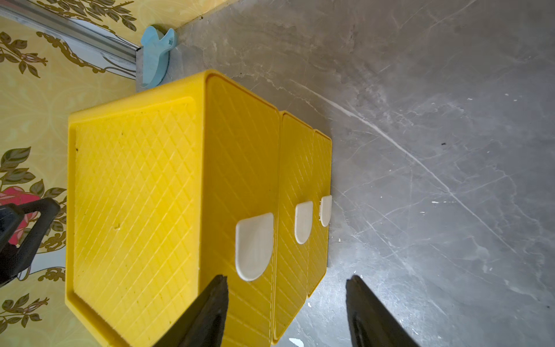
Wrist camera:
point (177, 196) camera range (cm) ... 11.4
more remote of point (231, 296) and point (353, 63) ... point (353, 63)
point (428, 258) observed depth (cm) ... 23.6
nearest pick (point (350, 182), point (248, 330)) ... point (248, 330)
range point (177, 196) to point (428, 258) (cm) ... 28.1
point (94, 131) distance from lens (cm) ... 17.2
